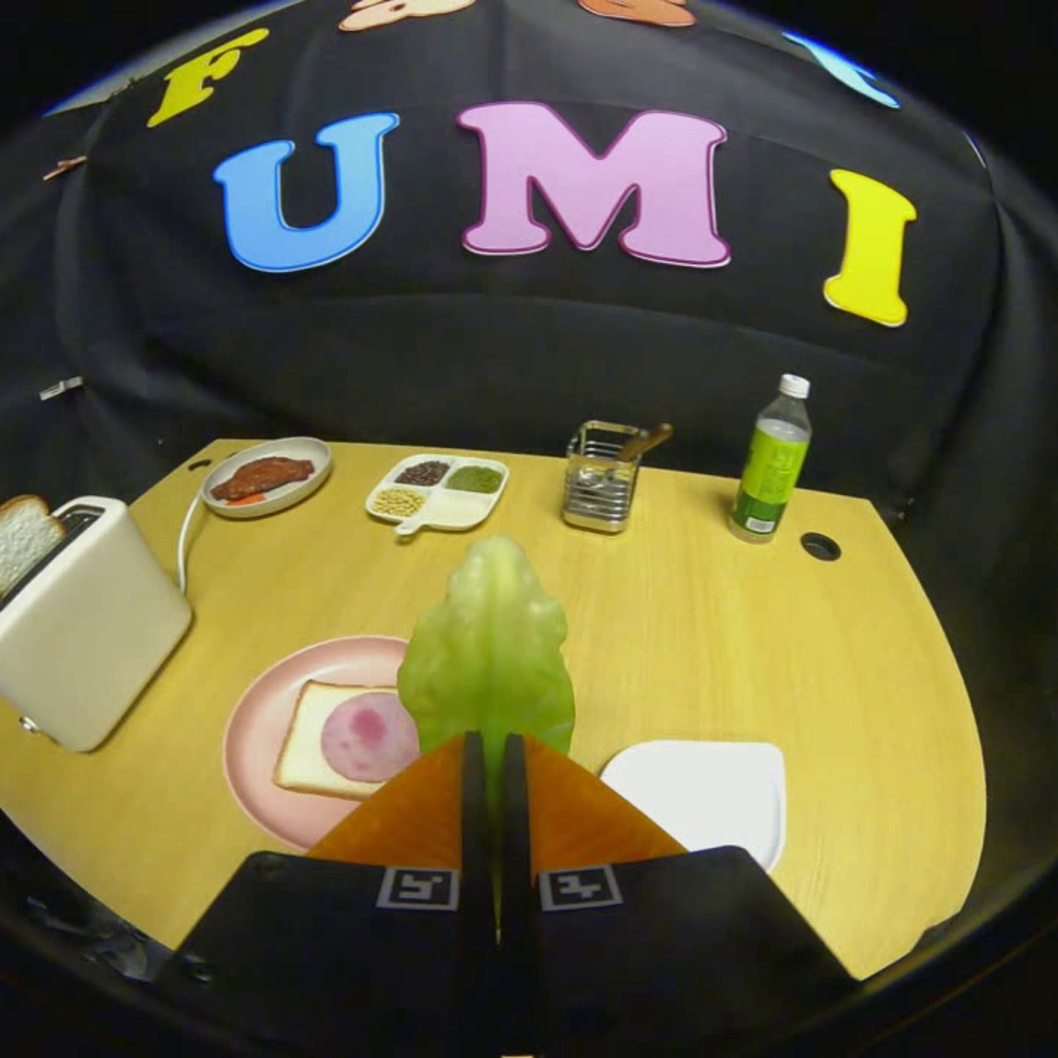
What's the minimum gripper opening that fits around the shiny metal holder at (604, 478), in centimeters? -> roughly 7.8 cm
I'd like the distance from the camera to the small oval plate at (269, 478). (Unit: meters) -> 0.664 m or so.
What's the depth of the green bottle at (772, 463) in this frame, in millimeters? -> About 445 mm from the camera.
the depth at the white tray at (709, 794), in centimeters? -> It's about 26.9 cm away.
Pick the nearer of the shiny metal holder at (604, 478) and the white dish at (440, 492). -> The shiny metal holder is nearer the lens.
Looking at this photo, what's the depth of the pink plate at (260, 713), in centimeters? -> About 32.5 cm from the camera.
